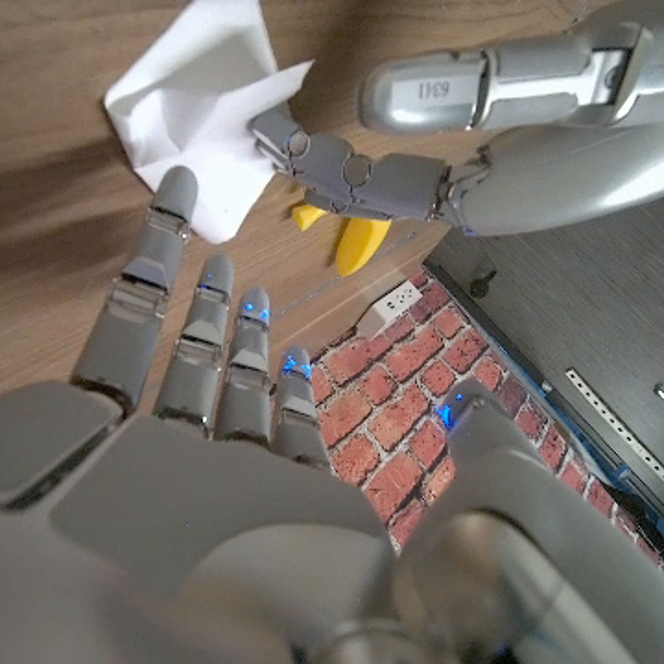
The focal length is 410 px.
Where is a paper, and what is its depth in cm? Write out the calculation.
Location: (207, 80)
Edges: (148, 186), (272, 56)
Apparent size = √((272 − 148)² + (186 − 56)²) = 180 px
True size ≈ 7.5 cm
Distance = focal length × true size ÷ apparent size = 410 × 7.5 ÷ 180 = 17.1 cm
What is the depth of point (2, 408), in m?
0.067
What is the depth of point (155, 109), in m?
0.156
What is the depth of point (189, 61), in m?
0.153
